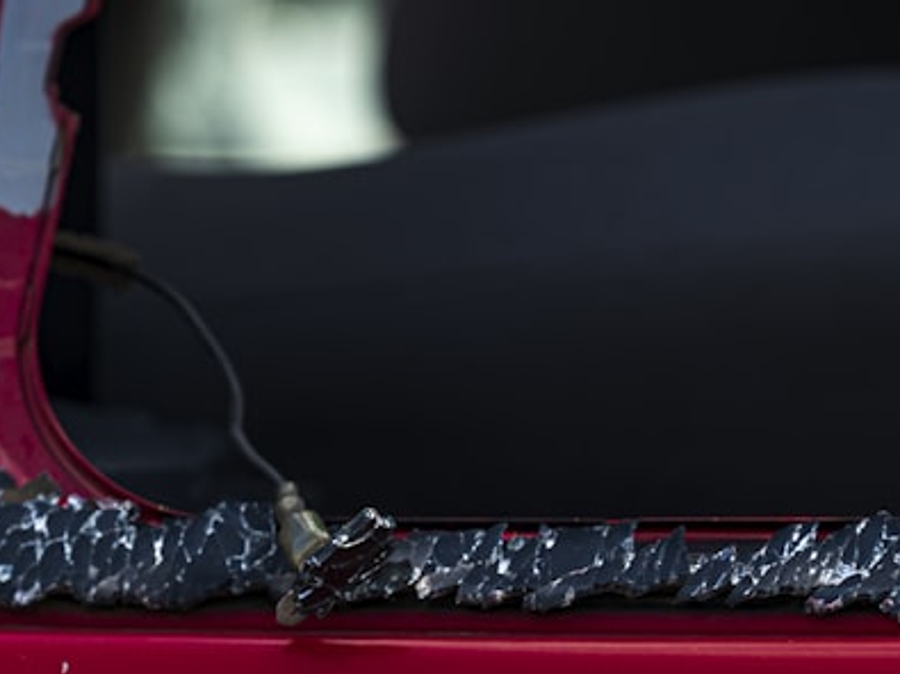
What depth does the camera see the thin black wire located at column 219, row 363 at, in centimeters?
96.9 cm
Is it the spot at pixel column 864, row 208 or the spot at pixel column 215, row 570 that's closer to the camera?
The spot at pixel column 215, row 570
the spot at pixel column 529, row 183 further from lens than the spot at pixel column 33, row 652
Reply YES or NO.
YES
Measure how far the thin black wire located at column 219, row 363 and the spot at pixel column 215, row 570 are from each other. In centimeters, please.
17.7 cm
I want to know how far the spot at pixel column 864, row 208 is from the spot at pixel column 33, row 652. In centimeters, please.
51.4 cm
